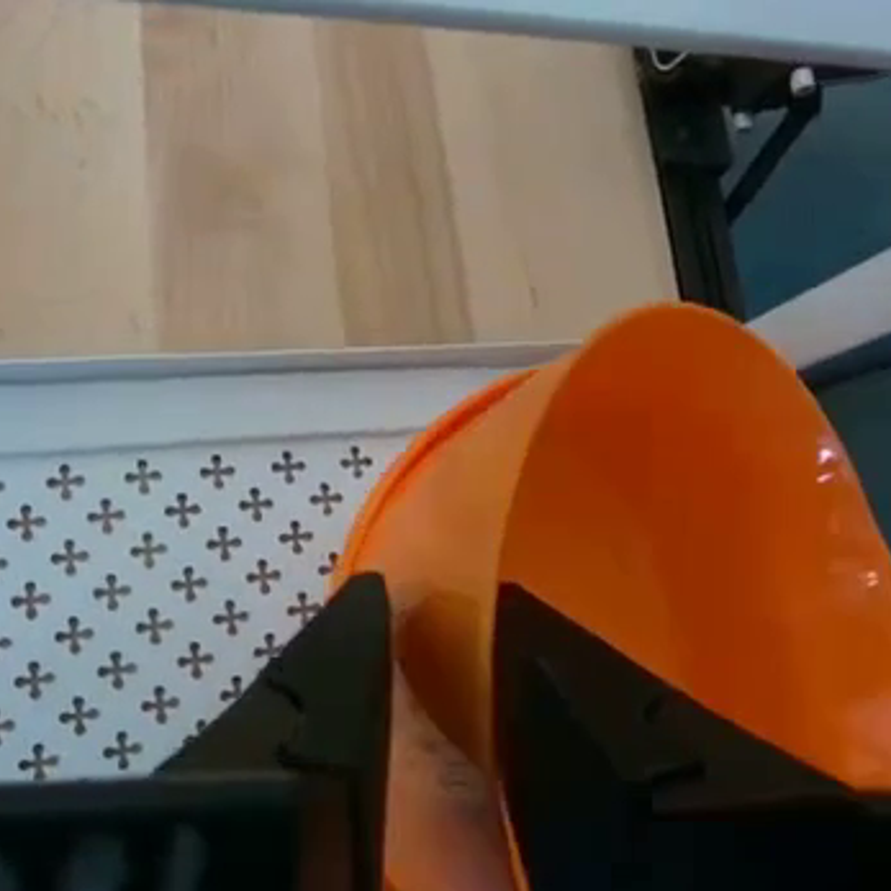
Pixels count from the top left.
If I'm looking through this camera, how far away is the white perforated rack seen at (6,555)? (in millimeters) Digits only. 169
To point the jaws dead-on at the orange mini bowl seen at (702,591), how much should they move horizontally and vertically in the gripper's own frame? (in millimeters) right 53; down 21
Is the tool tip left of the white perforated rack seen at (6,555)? No.
